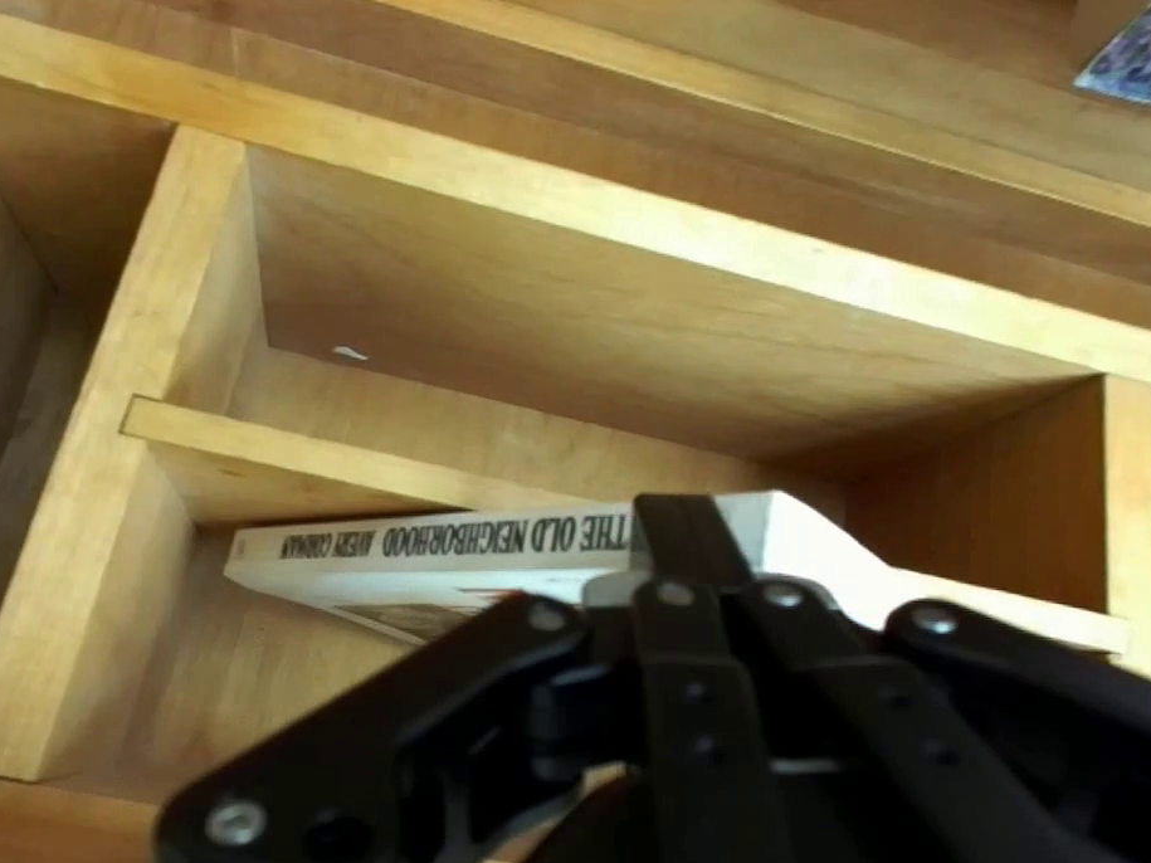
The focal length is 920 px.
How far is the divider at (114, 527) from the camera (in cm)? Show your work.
True size ≈ 15.4 cm
Edge pixels: (23, 778), (246, 167)
Size in the image = sqrt((246 - 23)^2 + (778 - 167)^2) = 650 px
Depth = focal length * true size / size in the image = 920 * 15.4 / 650 = 21.8 cm
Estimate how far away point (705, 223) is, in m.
0.258
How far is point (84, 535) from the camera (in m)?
0.203
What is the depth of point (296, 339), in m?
0.354
